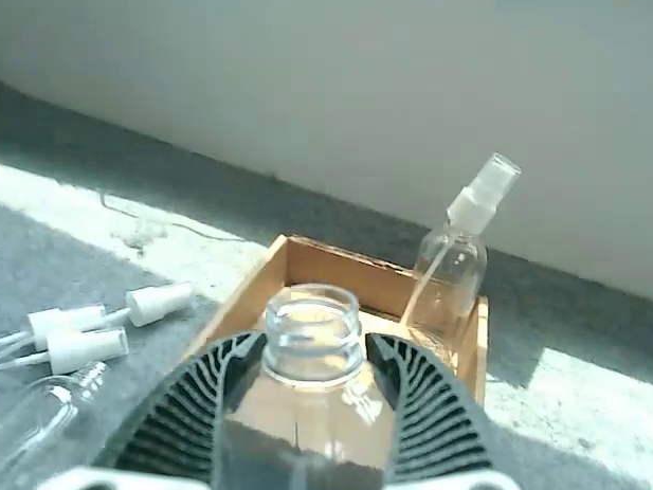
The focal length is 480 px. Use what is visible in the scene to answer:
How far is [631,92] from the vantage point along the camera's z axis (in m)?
0.355

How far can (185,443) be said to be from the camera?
8.3 centimetres

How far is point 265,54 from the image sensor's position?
18.09 inches

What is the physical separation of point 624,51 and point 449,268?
222mm

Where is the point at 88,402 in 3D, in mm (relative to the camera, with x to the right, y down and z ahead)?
(-132, 88, 269)

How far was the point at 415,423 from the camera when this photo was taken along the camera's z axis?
0.089m

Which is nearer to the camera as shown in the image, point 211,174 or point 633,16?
point 633,16

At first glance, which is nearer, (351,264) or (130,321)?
(130,321)

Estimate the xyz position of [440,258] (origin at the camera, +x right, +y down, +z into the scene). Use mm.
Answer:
(68, 8, 283)

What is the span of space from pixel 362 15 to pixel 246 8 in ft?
0.375

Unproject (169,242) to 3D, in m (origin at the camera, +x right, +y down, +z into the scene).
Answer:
(-0.130, -0.002, 0.400)

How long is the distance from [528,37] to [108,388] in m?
0.381

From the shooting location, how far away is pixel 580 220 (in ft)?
1.359

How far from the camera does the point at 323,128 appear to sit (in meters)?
0.471

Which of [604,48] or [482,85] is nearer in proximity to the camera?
[604,48]

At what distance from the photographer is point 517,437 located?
283 mm

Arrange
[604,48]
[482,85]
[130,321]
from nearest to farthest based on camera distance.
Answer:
[130,321], [604,48], [482,85]

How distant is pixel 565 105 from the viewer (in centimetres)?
37.7

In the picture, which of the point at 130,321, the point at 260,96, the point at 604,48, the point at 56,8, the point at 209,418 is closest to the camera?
the point at 209,418

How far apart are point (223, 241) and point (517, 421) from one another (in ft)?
0.860

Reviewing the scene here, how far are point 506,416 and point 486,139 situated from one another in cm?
23.3

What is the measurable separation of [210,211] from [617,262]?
1.217 ft

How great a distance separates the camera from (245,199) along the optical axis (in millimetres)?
474
